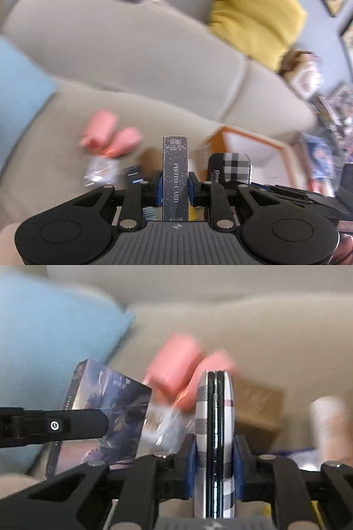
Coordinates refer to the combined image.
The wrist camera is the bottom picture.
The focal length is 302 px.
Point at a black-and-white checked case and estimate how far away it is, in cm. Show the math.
Pixel: (215, 442)
Edge pixels: (196, 445), (233, 444)
Span in the image = √((233 − 196)² + (445 − 444)²) = 37 px
Actual span ≈ 1.5 cm
Distance from the camera = focal length × actual span / span in the image = 302 × 1.5 / 37 = 12.2 cm
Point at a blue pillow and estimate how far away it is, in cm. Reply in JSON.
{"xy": [19, 345], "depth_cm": 43.1}
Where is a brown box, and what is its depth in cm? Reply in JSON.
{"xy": [257, 406], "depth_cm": 27.9}
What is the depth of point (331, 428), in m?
0.27
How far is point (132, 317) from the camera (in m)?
0.54
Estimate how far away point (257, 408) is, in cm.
27.8
